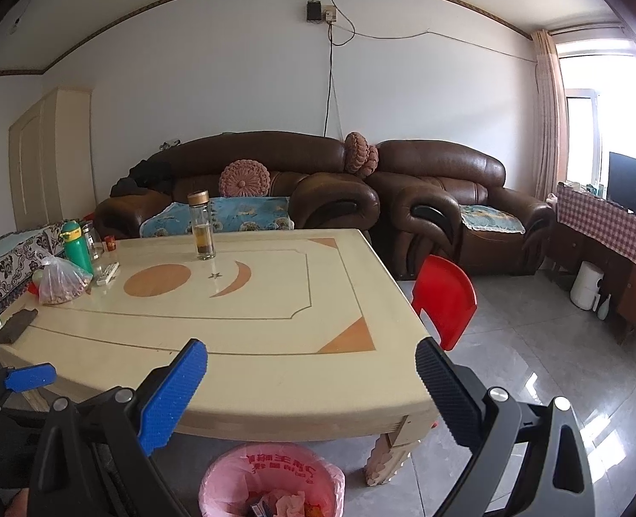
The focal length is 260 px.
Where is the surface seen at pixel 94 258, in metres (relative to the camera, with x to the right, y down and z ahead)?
(-0.848, -0.007, 0.729)

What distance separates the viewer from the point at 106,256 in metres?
0.78

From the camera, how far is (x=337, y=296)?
0.58 m

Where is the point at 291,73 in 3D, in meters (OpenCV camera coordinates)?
(-0.210, -1.570, 1.810)

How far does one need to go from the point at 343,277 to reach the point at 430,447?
611 mm

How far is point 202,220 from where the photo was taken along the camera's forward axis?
2.359 ft

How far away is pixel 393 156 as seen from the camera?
1.91m

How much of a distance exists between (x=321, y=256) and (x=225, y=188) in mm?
1229

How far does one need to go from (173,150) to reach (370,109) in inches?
66.67

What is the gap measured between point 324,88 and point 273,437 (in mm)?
2313

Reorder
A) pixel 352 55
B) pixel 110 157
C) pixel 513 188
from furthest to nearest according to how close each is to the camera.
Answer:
pixel 513 188 > pixel 110 157 > pixel 352 55

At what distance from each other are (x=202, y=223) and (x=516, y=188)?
3000 mm

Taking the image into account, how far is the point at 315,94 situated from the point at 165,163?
136.5cm

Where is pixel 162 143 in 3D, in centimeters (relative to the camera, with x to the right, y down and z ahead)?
(-141.6, -107.7, 193.8)

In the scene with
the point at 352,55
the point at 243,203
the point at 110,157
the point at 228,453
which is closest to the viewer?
the point at 228,453

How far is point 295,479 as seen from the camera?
43.3 centimetres

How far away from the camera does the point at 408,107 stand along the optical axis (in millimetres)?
1946

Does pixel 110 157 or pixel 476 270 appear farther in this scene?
pixel 110 157

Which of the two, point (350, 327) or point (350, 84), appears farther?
point (350, 84)

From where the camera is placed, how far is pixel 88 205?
2.00 m

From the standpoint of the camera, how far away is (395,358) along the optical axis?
0.40 meters

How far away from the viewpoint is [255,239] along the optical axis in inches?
36.35

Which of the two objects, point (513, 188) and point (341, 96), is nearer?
point (341, 96)
